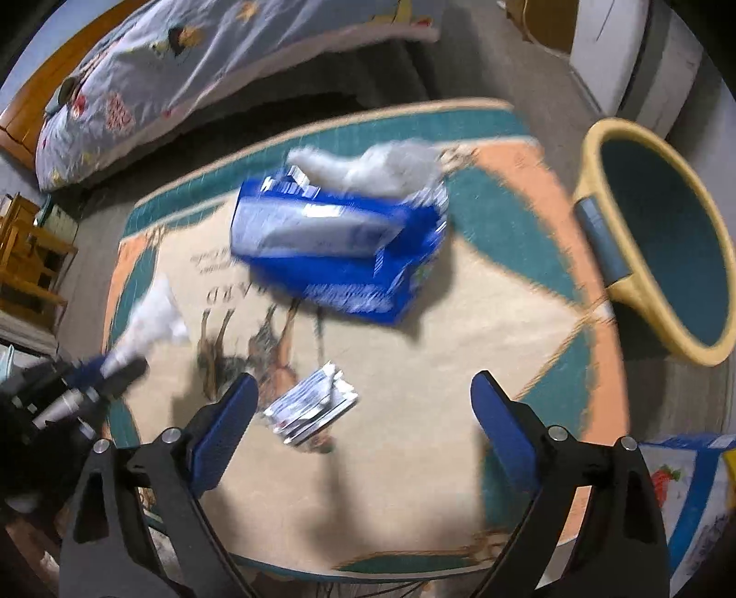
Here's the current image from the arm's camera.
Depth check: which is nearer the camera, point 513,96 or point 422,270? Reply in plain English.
That would be point 422,270.
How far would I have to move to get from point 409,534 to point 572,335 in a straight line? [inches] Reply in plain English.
Estimated: 6.6 inches.
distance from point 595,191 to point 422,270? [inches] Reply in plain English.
6.0 inches
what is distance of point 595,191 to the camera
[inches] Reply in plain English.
That's 5.7 inches.
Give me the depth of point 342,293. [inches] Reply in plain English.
Estimated at 6.9 inches.
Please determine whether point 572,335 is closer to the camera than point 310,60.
Yes.
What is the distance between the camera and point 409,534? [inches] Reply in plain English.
About 5.2 inches.
